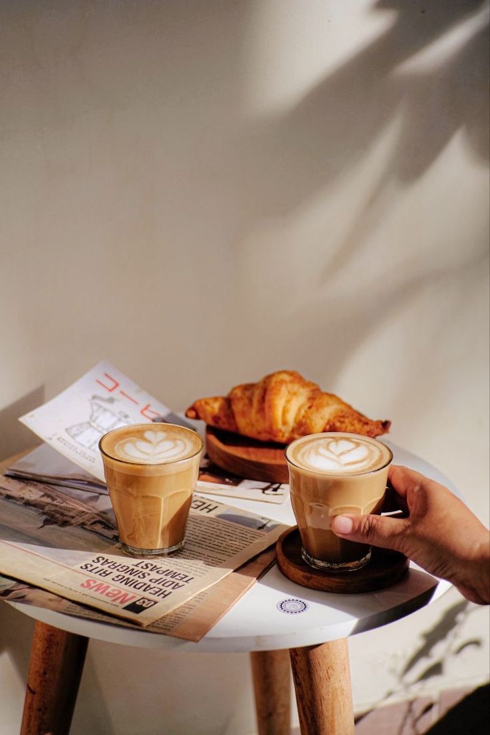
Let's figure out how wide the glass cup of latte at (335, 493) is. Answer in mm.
69 mm
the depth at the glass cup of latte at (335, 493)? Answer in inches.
29.8 in
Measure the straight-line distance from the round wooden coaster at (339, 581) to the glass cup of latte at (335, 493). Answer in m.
0.062 m
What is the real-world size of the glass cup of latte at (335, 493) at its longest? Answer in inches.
4.0 in
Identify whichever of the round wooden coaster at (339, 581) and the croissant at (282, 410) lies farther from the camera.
The croissant
